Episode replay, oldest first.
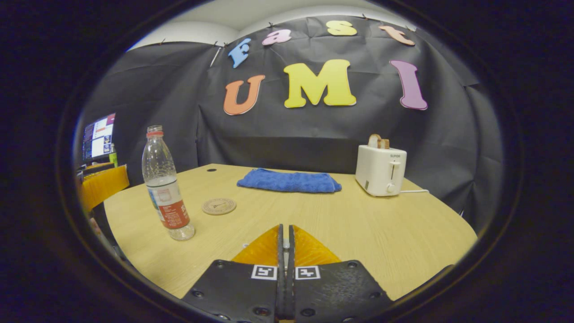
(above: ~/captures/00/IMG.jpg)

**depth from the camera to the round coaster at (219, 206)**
About 31.7 centimeters.

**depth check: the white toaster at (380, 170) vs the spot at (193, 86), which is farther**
The more distant is the spot at (193, 86).

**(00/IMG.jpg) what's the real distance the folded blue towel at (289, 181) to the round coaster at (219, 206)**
Just about 26.1 centimeters.

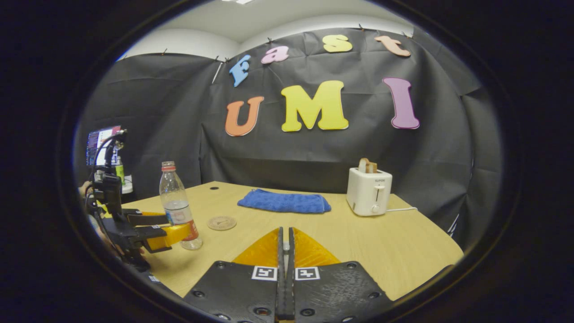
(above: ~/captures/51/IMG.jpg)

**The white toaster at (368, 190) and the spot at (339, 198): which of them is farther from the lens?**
The spot at (339, 198) sits farther back.

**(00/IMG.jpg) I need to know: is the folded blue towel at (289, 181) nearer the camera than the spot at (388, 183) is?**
No.

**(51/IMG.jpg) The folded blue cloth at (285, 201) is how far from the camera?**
I'd say 54.7 centimeters.

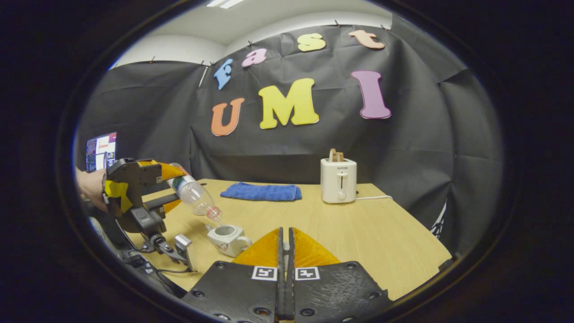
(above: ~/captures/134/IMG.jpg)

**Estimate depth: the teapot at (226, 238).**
About 20.0 centimeters.

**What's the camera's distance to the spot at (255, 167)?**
It's about 81.9 centimeters away.

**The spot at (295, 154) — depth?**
Maybe 72.0 centimeters.

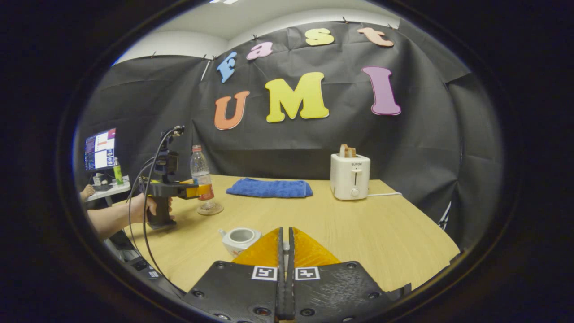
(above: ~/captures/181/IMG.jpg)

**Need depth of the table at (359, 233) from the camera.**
About 26.5 centimeters from the camera.

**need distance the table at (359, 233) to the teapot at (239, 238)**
My estimate is 25.4 centimeters.

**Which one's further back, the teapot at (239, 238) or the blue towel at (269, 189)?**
The more distant is the blue towel.

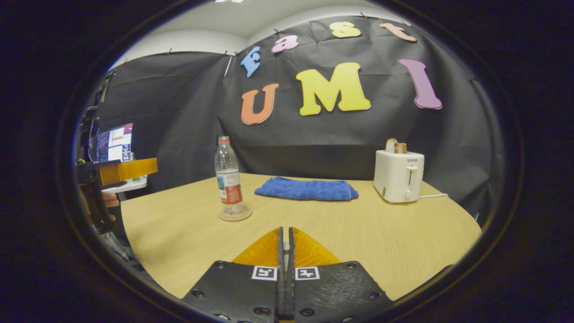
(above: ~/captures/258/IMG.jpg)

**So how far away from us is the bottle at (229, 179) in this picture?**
Approximately 33.2 centimeters.

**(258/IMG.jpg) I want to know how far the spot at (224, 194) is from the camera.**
The camera is 33.2 centimeters from the spot at (224, 194).

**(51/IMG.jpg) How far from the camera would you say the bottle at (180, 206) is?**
About 21.1 centimeters.

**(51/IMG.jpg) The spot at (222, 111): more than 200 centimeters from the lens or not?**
No.

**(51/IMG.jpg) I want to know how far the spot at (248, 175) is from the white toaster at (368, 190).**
roughly 65.6 centimeters

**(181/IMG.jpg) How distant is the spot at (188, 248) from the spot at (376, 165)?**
Looks like 78.7 centimeters.

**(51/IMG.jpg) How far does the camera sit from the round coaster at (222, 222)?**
The camera is 36.8 centimeters from the round coaster at (222, 222).

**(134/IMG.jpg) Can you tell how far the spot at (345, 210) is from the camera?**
About 41.5 centimeters.

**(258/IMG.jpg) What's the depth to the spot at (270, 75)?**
Estimated at 77.2 centimeters.

